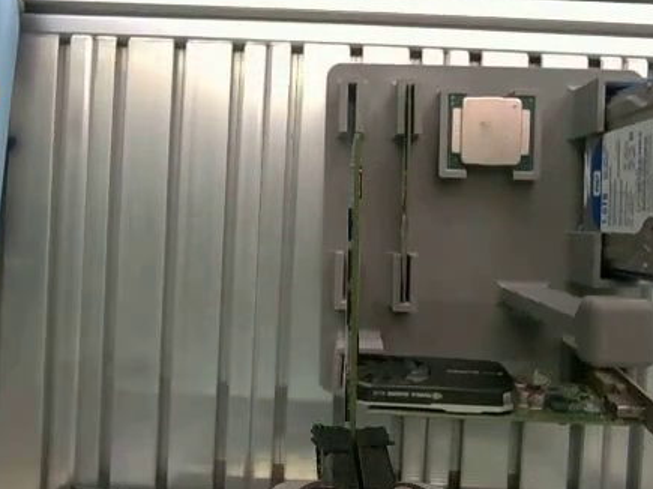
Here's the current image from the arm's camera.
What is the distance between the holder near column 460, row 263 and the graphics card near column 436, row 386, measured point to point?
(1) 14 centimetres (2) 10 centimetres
2
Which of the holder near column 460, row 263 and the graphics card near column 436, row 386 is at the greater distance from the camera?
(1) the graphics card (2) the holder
2
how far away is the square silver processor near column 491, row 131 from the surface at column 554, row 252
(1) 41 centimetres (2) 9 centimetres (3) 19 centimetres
2
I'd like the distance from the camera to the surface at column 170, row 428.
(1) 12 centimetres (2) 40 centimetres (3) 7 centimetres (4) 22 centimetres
2
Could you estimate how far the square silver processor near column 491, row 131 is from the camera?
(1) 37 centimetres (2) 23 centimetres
1
